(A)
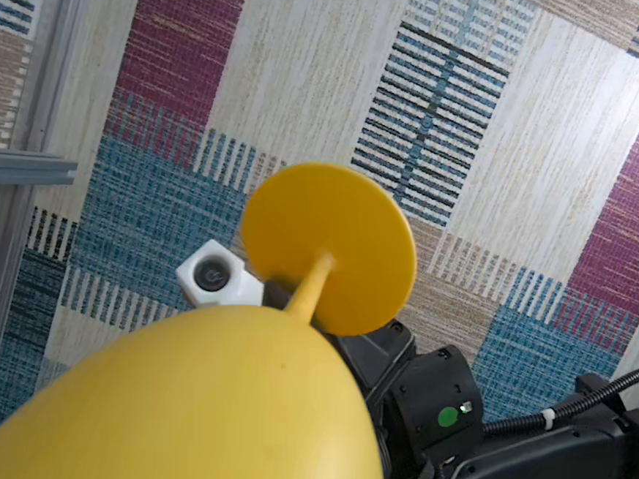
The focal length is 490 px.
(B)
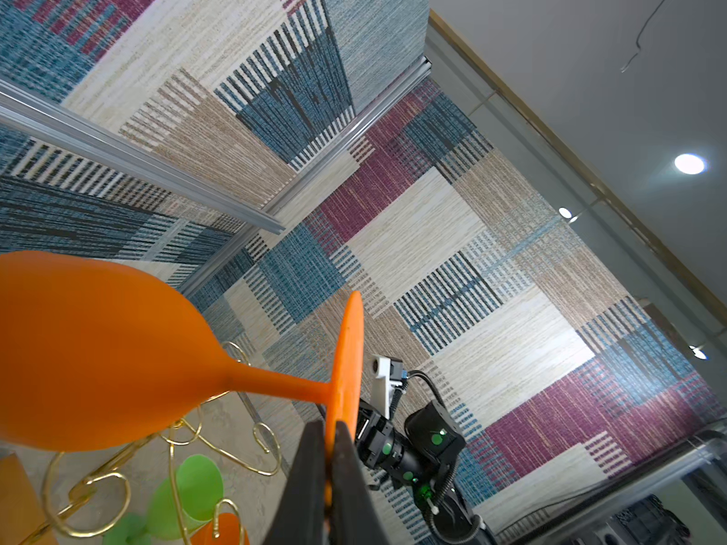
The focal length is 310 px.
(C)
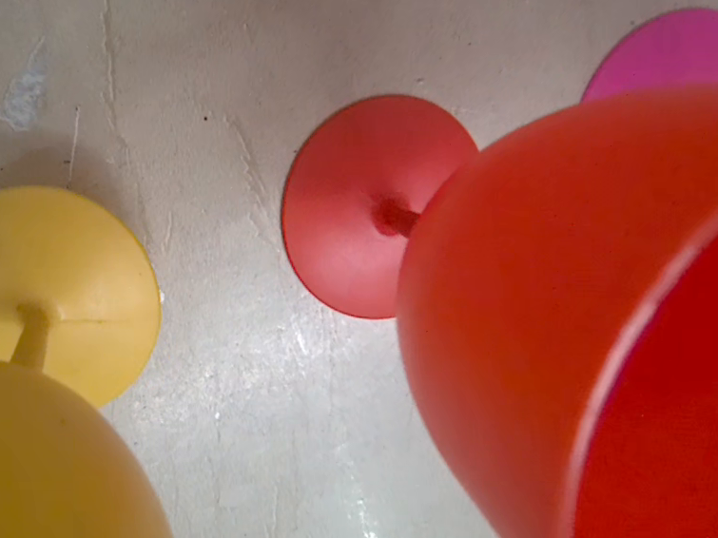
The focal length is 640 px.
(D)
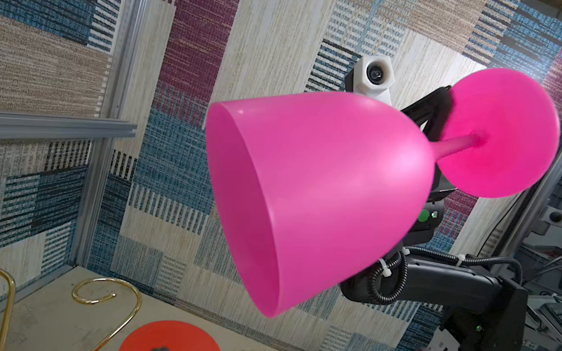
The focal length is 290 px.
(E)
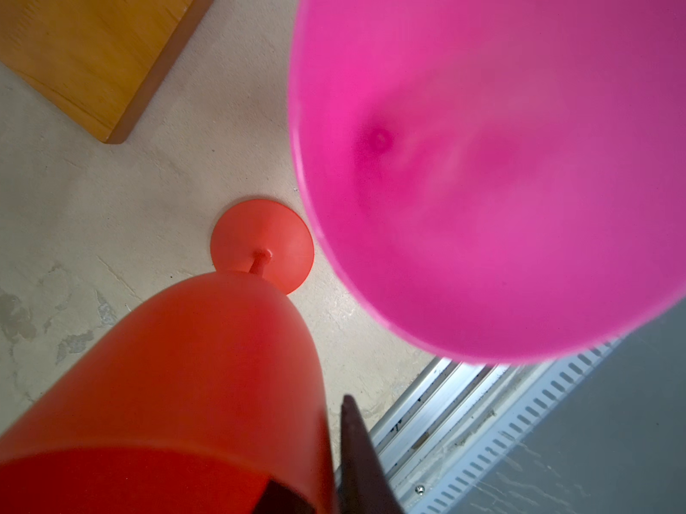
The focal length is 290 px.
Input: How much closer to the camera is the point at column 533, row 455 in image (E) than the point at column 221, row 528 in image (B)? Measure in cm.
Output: 12.5 centimeters
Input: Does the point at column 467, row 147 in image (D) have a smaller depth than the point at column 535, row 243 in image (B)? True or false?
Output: true
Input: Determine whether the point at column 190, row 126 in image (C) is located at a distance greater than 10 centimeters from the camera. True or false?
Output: true
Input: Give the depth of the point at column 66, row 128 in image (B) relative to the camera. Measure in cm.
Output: about 28.4 centimeters
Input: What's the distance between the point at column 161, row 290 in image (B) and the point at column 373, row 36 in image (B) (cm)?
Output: about 66.2 centimeters
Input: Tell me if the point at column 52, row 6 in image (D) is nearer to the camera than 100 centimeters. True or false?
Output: true
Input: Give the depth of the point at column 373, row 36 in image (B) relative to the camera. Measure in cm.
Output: about 59.6 centimeters
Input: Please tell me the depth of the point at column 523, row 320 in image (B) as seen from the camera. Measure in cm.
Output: about 79.7 centimeters
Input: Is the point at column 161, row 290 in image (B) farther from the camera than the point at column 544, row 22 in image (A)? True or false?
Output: false
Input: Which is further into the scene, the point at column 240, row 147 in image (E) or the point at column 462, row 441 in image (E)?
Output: the point at column 462, row 441 in image (E)
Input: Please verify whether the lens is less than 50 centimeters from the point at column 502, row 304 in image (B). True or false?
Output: false
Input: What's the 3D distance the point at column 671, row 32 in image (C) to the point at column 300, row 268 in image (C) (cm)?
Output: about 14.7 centimeters
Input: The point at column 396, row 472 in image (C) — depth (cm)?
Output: about 26.9 centimeters
